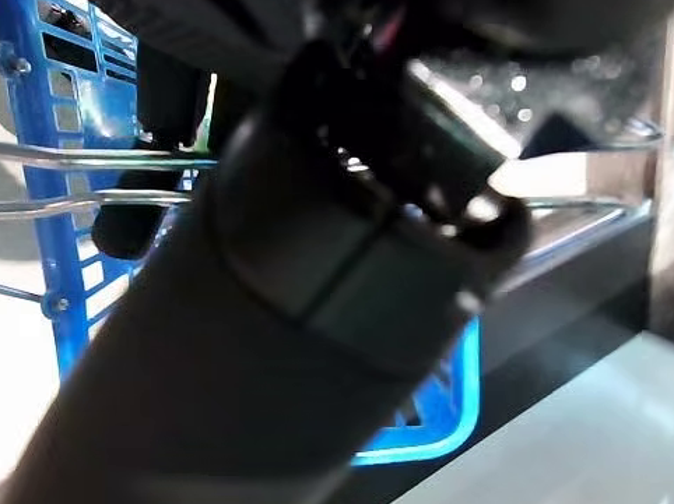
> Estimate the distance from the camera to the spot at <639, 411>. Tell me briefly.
About 75.4 cm from the camera.
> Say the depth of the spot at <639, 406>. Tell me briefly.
It's roughly 75.9 cm from the lens.
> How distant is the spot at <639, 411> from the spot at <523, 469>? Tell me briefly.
Somewhere around 24.2 cm.
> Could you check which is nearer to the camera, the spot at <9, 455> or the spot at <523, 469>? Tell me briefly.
The spot at <9, 455>, it seems.
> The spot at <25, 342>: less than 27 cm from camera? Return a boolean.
false
